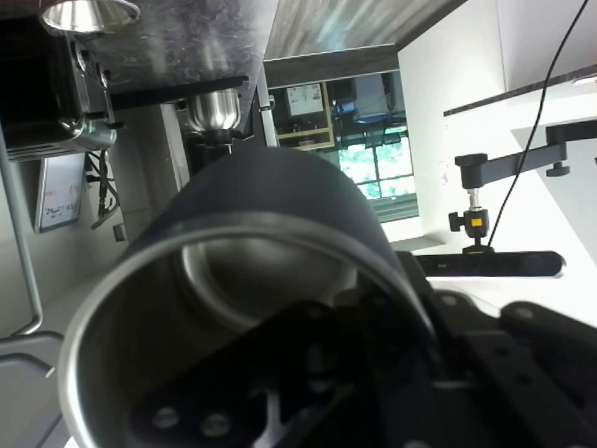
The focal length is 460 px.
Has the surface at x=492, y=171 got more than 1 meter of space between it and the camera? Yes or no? No
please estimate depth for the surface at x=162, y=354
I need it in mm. 167 millimeters or so.
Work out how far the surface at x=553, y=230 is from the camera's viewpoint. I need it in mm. Maybe 3073 millimeters.
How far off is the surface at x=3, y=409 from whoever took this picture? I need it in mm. Looks like 706 millimeters.
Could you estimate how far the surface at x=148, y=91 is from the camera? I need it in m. Its depth is about 1.37 meters.
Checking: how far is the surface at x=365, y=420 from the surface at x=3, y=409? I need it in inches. They're about 32 inches apart.
